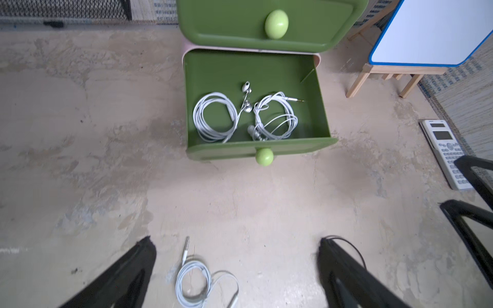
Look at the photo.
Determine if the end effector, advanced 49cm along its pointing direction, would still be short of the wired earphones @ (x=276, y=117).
no

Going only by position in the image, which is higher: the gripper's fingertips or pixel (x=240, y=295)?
the gripper's fingertips

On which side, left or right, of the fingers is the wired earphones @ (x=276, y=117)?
right

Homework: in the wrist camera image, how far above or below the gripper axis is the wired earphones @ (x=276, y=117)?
0.8cm up

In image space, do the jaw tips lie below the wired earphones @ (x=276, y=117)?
yes

